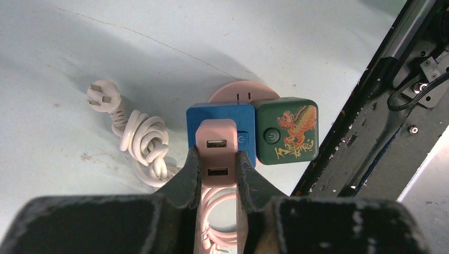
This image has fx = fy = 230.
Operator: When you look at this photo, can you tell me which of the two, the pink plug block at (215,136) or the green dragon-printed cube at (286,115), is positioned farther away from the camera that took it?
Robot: The green dragon-printed cube.
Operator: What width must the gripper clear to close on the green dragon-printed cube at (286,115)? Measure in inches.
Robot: 2.2 in.
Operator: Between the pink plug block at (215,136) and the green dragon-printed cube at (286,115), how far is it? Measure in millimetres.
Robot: 83 mm.
